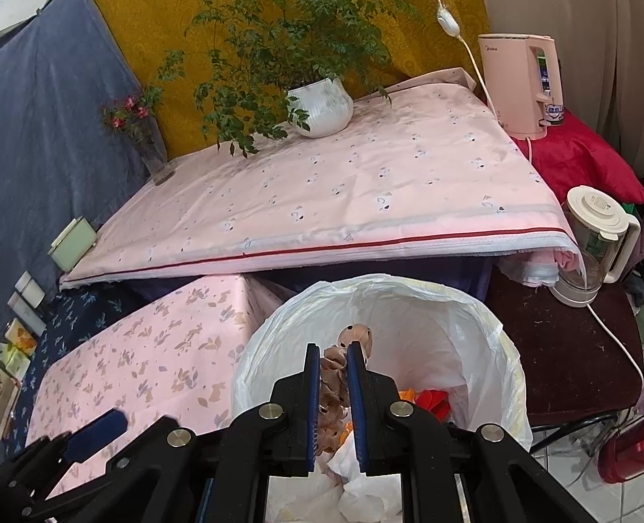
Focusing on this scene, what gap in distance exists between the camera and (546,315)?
0.46 m

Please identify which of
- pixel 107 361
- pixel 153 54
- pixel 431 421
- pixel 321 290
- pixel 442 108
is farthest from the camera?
pixel 153 54

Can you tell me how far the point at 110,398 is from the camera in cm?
32.7

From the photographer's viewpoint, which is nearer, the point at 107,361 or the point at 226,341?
the point at 226,341

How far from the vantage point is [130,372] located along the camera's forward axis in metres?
0.35

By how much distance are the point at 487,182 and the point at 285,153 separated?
0.47m

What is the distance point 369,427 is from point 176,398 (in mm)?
308

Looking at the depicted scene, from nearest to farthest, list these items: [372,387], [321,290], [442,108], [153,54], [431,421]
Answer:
[431,421]
[372,387]
[321,290]
[442,108]
[153,54]

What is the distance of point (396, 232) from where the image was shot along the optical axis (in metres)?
0.32

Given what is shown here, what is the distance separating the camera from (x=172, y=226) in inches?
23.24

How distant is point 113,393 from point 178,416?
164 mm

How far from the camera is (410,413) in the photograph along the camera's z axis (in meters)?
0.07

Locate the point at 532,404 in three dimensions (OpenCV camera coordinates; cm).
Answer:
(35.0, 23.3, 35.9)

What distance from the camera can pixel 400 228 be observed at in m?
0.32

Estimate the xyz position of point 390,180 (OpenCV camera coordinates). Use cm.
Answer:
(9.8, -11.9, 41.4)

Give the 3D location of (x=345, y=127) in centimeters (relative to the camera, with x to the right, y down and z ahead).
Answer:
(5.6, -32.8, 67.5)

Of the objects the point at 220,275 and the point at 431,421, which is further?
the point at 220,275

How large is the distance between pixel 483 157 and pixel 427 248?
0.22m

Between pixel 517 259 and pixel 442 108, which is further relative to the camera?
pixel 442 108

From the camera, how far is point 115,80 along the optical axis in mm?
804

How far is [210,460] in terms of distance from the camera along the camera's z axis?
6.2 cm

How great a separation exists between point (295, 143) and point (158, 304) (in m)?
0.50

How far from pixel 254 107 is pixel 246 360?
56.4 centimetres
